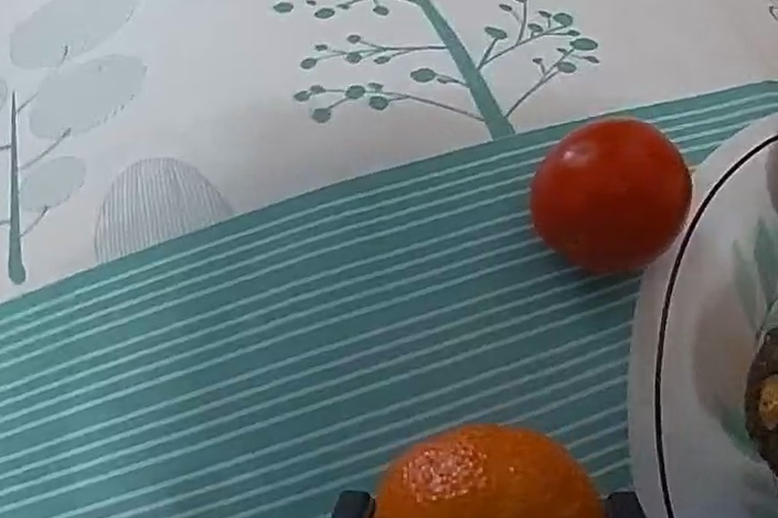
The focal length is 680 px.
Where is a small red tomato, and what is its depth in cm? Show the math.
Position in the image: (613, 189)
Opposite edges: (558, 142), (665, 248)
Apparent size = √((665 − 558)² + (248 − 142)²) = 151 px
Real size ≈ 3.2 cm
Distance = focal length × real size ÷ apparent size = 680 × 3.2 ÷ 151 = 14.4 cm
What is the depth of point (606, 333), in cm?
15.0
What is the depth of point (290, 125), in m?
0.161
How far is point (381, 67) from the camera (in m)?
0.170
